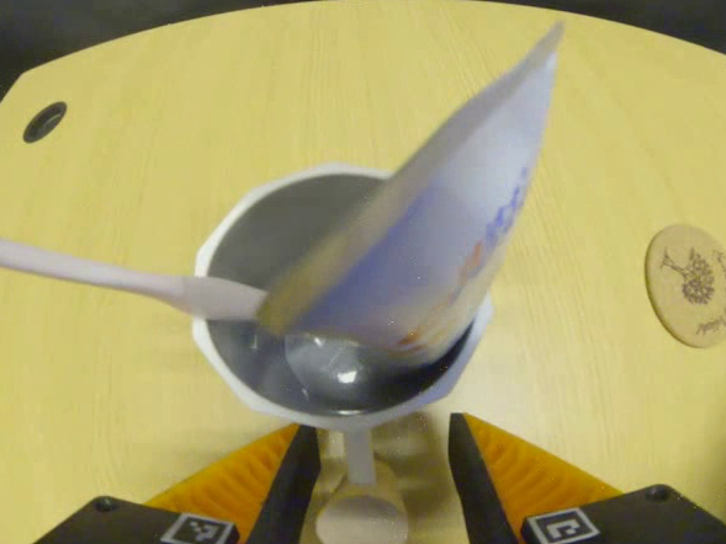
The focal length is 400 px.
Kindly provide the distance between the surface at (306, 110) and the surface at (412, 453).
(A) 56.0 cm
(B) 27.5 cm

B

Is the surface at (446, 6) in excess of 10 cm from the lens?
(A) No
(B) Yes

B

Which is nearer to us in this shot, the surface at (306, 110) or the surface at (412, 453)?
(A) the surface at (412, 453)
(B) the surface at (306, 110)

A

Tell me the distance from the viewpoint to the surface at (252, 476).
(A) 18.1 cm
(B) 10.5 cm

B

